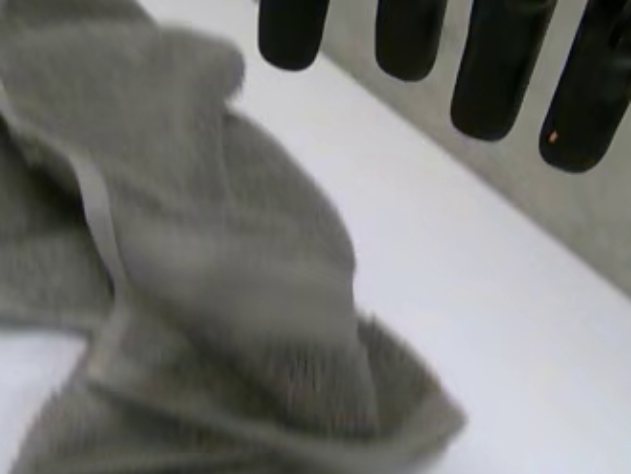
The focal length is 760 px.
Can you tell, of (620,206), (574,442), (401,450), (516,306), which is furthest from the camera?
(620,206)

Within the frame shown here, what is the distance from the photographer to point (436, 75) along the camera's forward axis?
0.647 m

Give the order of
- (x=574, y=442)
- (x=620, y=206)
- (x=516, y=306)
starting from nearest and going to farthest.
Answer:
(x=574, y=442)
(x=516, y=306)
(x=620, y=206)

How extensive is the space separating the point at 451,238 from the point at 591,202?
161 mm

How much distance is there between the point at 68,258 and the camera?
300mm

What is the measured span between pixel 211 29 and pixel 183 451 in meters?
0.402

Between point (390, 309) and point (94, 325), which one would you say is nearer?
point (94, 325)

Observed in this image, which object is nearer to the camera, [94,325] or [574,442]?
[94,325]

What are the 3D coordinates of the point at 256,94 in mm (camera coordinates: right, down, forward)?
(-42, -98, 535)

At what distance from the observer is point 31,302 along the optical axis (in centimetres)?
27.8

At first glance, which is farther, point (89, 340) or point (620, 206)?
point (620, 206)

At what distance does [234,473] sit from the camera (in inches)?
10.65

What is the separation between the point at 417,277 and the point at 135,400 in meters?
0.238

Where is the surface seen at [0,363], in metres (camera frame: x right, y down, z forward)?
(-0.109, 0.044, 0.254)

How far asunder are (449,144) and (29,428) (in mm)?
487

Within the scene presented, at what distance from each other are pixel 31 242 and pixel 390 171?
316 millimetres

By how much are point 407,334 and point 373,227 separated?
95 millimetres

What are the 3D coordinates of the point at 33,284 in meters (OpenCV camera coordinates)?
(-0.108, 0.018, 0.284)

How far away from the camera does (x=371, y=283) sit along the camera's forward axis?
1.385 feet

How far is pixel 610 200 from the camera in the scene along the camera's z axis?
2.013 ft

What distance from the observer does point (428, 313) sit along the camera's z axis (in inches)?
16.93

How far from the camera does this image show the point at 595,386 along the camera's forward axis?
1.552 ft

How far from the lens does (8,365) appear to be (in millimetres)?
255
